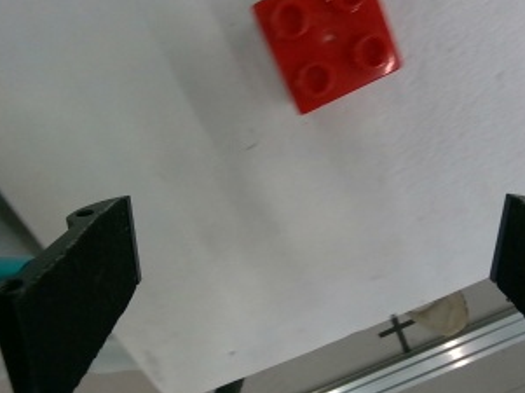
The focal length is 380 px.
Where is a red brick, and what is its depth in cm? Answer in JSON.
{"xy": [327, 44], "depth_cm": 10.3}
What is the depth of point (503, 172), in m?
0.165
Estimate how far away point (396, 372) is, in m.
0.779
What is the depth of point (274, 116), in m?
0.149
